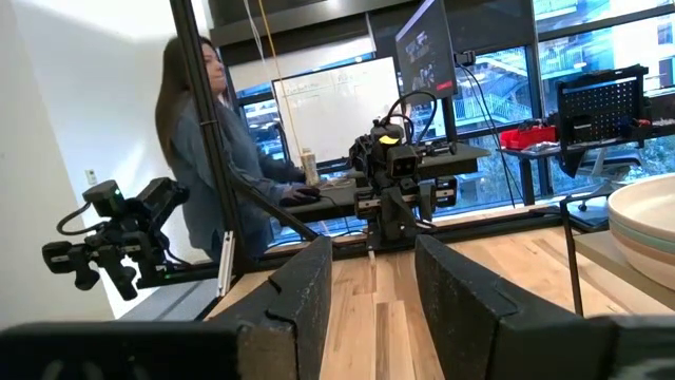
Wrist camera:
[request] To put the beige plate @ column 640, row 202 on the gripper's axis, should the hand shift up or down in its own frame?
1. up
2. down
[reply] 2.
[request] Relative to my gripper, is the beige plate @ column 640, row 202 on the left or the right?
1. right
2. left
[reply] 1.
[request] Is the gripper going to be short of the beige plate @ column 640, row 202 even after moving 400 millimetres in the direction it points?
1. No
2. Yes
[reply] 1.
